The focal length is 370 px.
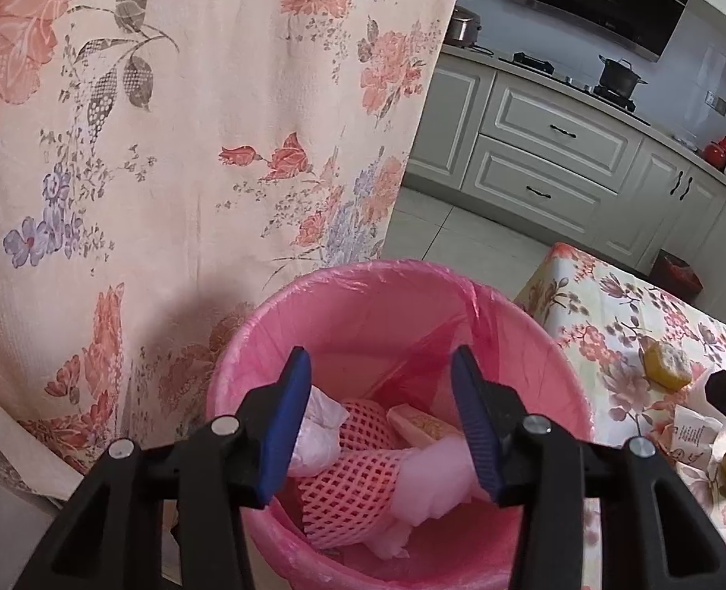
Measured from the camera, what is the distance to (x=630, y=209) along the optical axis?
1.35 metres

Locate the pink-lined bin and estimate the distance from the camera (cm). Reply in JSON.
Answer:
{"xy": [384, 285], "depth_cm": 28.5}

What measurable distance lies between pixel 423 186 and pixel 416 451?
1678 mm

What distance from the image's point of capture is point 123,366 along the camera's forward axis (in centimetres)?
18.7

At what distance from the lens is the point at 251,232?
30.4 cm

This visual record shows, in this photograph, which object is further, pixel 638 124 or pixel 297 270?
pixel 638 124

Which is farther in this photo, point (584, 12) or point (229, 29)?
point (584, 12)

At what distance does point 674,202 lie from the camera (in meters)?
1.22

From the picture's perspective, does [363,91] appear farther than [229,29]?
Yes

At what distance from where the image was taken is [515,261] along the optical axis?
153.4 cm

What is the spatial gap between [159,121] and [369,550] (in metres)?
0.36

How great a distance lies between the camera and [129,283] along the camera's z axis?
198 millimetres

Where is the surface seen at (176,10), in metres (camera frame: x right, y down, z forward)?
(-0.103, -0.148, 0.132)

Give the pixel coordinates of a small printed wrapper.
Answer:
(693,440)

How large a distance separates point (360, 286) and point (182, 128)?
170 millimetres

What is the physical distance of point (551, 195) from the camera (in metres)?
1.51

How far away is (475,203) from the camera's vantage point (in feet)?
5.64

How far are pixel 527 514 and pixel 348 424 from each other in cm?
28.0

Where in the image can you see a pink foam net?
(351, 482)

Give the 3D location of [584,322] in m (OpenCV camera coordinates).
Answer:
(0.260, 0.037, 0.377)
